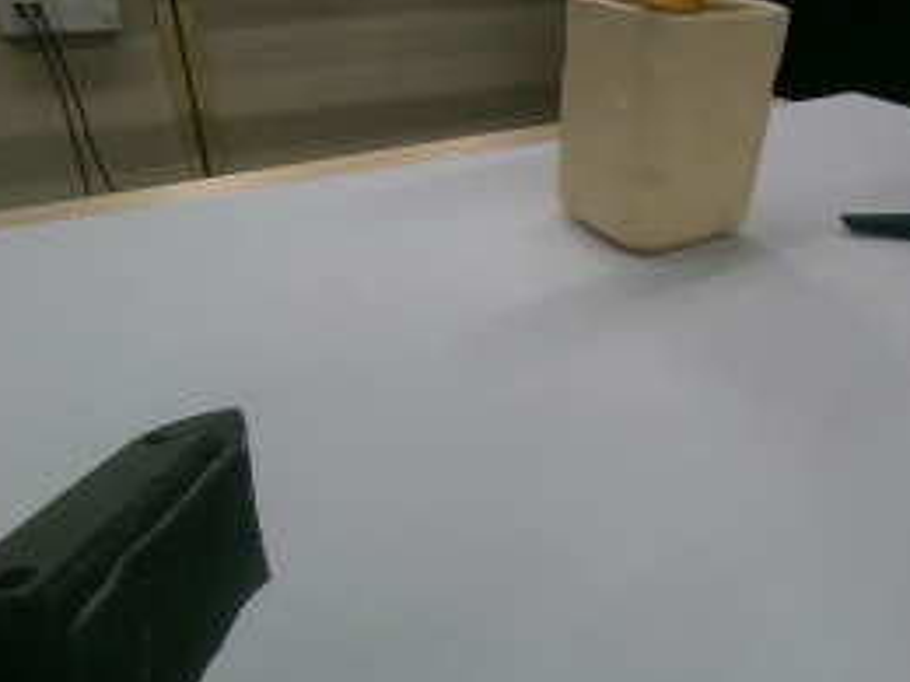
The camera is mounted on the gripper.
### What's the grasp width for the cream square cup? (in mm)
99

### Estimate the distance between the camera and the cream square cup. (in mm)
320

